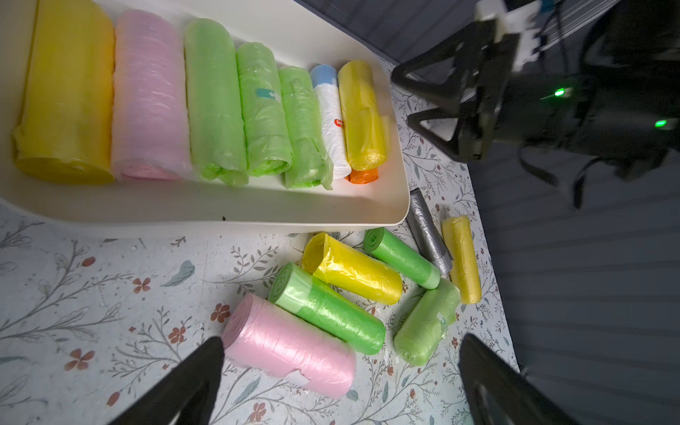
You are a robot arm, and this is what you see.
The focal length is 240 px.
**Question:** How long is it, the pink roll located at (270, 340)?
a) 27.4 cm
b) 54.9 cm
c) 13.6 cm
d) 110.1 cm
**Answer:** c

**Question:** Can you estimate how long the yellow roll located at (331, 260) is?
a) 28.7 cm
b) 14.2 cm
**Answer:** b

**Question:** What is the true 3D distance from the pink roll located at (270, 340) to the green roll located at (298, 293)?
a) 4.8 cm
b) 3.2 cm
**Answer:** a

**Question:** Please identify which of the yellow roll located at (331, 260) and the shallow cream-white plastic storage box is nearest the camera.
a) the shallow cream-white plastic storage box
b) the yellow roll
**Answer:** a

